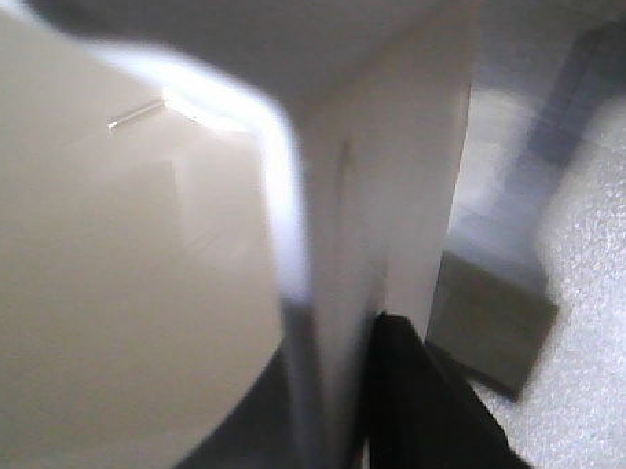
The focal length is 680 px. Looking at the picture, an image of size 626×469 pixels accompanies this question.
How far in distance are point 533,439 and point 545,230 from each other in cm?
60.8

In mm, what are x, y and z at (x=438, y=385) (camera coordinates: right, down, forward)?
(17, 20, 92)

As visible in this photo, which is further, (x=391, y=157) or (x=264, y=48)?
(x=391, y=157)

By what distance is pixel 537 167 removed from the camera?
2.226 ft

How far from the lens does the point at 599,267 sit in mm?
652

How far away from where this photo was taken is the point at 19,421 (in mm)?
265

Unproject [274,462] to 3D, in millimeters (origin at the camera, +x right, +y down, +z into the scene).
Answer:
(-4, 24, 75)

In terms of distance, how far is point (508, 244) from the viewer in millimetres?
666

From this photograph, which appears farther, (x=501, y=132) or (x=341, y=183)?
(x=501, y=132)

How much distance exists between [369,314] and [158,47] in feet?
0.207

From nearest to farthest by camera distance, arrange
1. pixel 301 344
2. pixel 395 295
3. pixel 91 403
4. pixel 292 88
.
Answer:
1. pixel 292 88
2. pixel 301 344
3. pixel 395 295
4. pixel 91 403

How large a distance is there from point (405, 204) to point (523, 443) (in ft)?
3.712

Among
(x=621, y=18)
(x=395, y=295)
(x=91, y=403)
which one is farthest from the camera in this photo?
(x=621, y=18)

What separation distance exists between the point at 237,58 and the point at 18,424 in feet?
0.768

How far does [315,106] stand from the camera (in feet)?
0.218

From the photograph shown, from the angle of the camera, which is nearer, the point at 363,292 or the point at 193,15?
the point at 193,15

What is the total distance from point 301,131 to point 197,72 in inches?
0.49

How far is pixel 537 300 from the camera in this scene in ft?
2.217

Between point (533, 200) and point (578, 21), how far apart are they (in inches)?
7.13

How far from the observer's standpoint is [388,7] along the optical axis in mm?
104

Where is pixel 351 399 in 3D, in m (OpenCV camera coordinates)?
(0.006, 0.026, 0.110)

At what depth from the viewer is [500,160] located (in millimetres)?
674

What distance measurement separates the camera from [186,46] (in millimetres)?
71
